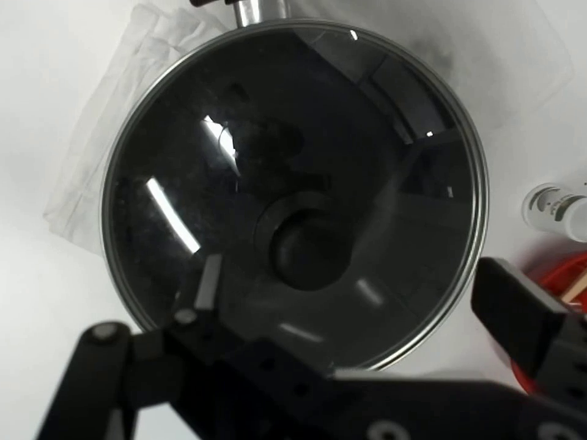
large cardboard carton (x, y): not visible
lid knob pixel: x=310, y=250
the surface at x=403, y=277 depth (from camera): 31.2 centimeters
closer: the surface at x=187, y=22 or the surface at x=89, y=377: the surface at x=89, y=377
